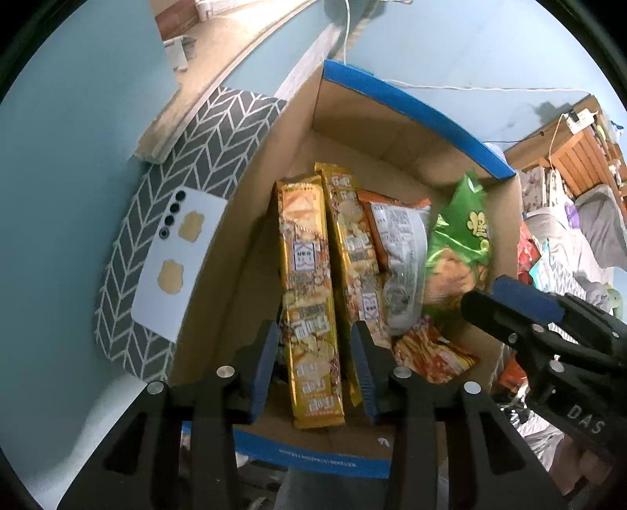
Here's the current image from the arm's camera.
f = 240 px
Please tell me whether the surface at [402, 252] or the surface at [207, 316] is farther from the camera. The surface at [402, 252]
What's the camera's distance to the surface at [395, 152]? 24.1 cm
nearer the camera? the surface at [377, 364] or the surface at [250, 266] The surface at [377, 364]
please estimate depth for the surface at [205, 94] 23.2 cm
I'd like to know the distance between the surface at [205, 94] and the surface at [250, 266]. 23.5 cm
